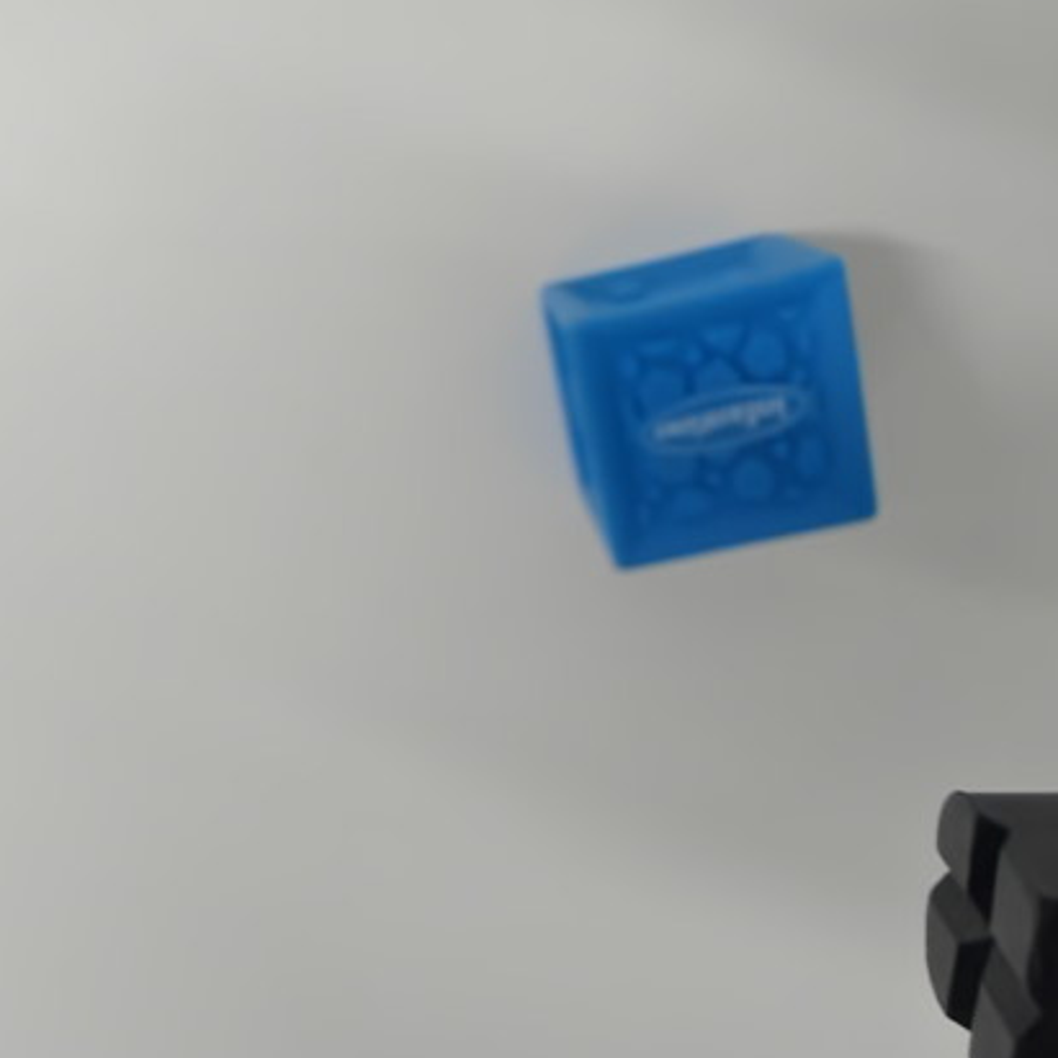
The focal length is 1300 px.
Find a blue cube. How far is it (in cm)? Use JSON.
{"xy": [709, 364], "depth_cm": 25.7}
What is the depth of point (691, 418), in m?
0.26
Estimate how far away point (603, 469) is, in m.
0.26
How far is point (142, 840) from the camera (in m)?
0.34
